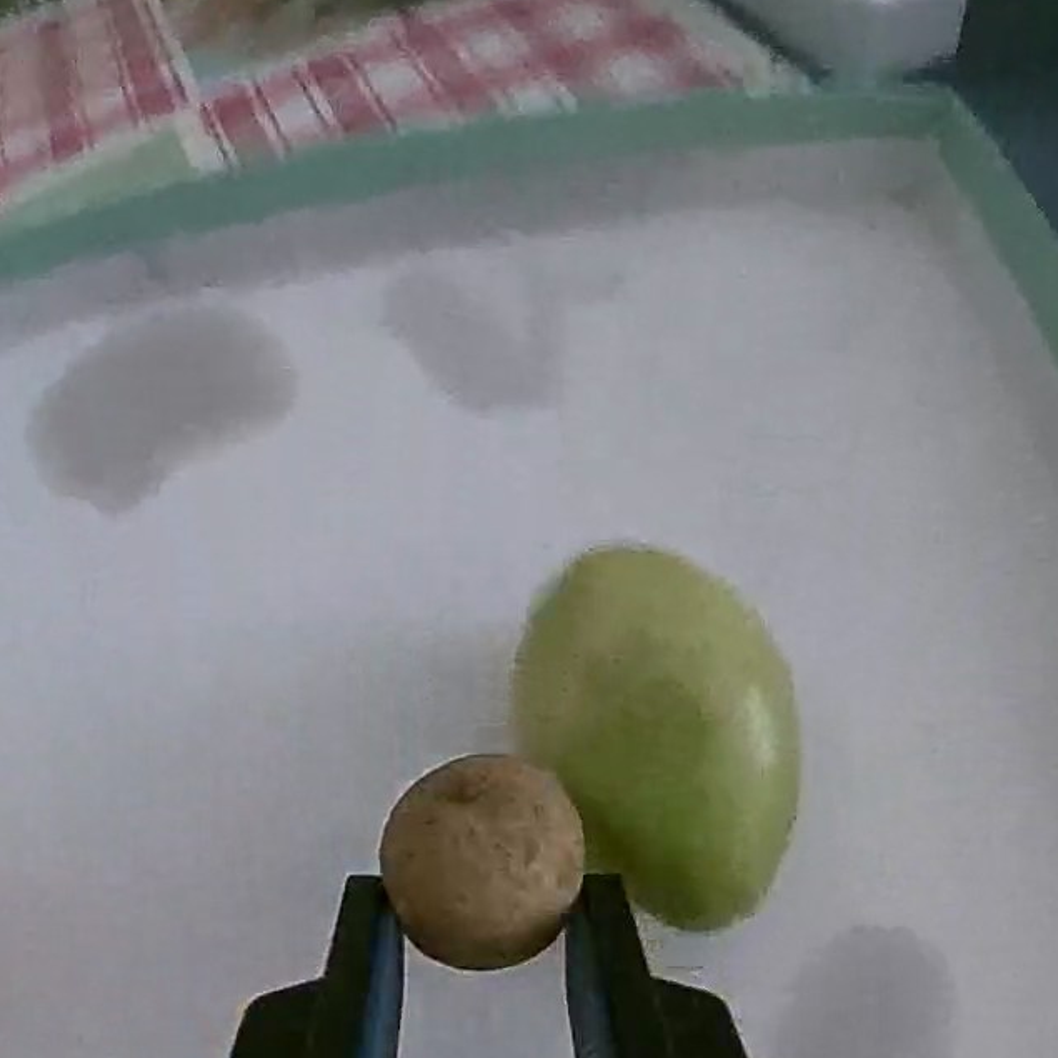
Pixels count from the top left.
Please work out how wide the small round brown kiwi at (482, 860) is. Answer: 2.3cm
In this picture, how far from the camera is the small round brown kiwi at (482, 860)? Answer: 10.8cm
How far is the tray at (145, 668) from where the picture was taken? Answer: 17.7cm
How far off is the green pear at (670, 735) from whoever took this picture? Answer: 12.8cm
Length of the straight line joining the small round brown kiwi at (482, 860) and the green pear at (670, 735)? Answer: 3.4cm
